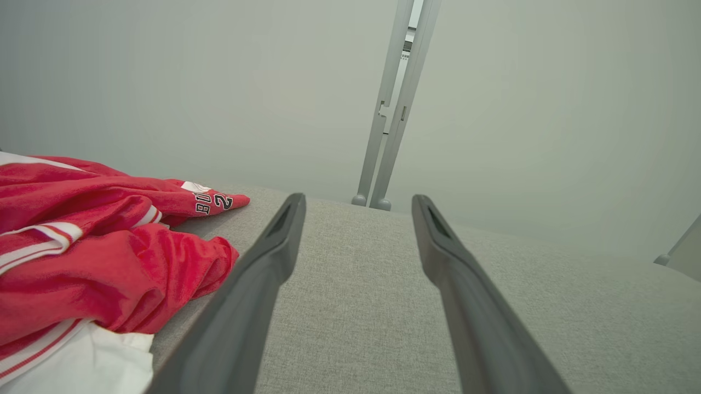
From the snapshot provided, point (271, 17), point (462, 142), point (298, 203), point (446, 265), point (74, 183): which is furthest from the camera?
point (462, 142)

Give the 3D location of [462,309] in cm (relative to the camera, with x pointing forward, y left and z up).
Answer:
(6.5, -2.7, -3.0)

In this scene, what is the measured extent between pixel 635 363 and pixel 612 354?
0.083 ft

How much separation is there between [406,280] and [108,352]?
0.263m

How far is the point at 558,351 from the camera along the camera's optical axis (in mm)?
257

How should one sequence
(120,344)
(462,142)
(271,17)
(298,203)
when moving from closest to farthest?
1. (298,203)
2. (120,344)
3. (271,17)
4. (462,142)

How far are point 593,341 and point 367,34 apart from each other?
0.630m

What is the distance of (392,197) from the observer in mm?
767

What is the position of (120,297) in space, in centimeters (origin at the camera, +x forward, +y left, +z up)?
(17.5, 15.6, -7.5)

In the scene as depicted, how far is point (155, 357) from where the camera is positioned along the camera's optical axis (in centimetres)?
19.4

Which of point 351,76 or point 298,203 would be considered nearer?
point 298,203

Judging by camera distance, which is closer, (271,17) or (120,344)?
(120,344)

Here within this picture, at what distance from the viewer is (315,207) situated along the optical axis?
0.426 metres

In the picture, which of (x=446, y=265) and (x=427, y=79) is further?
(x=427, y=79)

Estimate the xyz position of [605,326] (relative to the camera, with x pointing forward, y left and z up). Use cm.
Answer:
(29.8, -29.7, -16.3)

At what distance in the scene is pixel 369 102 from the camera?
648 millimetres

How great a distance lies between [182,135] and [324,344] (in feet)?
2.185

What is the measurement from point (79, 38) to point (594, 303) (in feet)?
3.526

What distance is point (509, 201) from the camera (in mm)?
748

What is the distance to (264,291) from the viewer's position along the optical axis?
68mm

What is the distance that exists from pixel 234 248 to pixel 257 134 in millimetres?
460

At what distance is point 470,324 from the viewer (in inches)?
2.40

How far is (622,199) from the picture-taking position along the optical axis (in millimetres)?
726
